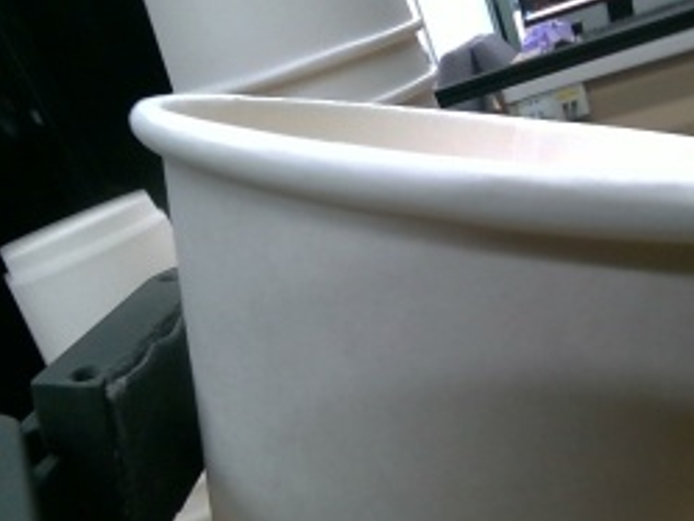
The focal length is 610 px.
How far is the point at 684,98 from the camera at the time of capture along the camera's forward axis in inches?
54.88

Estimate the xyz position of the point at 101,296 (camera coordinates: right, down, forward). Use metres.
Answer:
(-0.091, 0.014, 0.241)

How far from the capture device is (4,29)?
1.337 meters

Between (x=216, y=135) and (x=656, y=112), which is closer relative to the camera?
(x=216, y=135)

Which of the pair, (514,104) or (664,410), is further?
(514,104)

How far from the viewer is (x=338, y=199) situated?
46mm

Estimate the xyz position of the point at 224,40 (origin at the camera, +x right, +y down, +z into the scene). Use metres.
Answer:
(-0.034, -0.062, 0.177)

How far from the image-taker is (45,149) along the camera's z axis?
1.399 m

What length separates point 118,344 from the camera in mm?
73

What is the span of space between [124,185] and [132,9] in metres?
0.383

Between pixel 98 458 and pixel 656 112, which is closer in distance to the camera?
pixel 98 458

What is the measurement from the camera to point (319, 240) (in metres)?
0.049

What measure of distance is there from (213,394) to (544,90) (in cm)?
156.8

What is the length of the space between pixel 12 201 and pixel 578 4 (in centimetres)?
152.3

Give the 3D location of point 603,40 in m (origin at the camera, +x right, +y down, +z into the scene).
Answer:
(0.477, -0.411, 1.073)

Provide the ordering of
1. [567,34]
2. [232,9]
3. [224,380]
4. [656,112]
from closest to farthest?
[224,380] → [232,9] → [656,112] → [567,34]

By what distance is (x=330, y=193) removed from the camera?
0.152 ft

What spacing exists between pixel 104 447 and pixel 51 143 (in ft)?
4.853

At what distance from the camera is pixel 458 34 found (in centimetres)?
443.5

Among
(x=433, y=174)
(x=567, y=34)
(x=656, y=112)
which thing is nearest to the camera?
(x=433, y=174)

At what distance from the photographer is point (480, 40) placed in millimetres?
3389

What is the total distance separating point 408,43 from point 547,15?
67.39 inches
